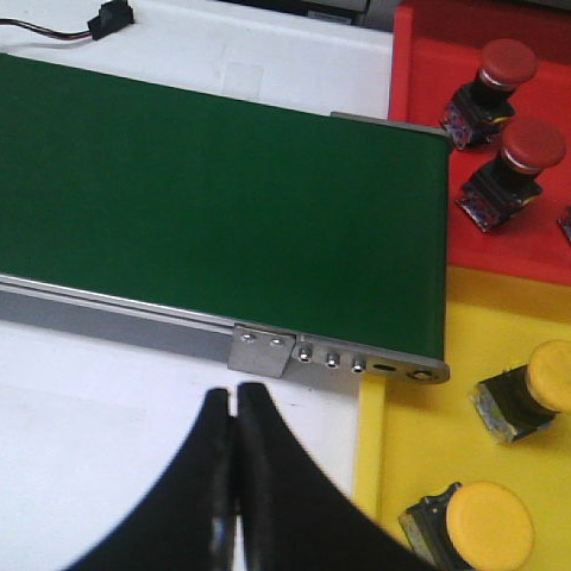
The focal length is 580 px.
For the TCP to aim directly at the yellow tray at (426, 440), the required in-plane correction is 113 millimetres right and 143 millimetres down.
The side offset from the fingertips to the yellow button at (489, 526) works out to 110 millimetres right.
The end effector points straight at the red button at (510, 64) after shifting 184 millimetres right and 63 millimetres up.
Looking down the gripper's axis, the fingertips are behind the yellow button at (489, 526) by 100 millimetres.
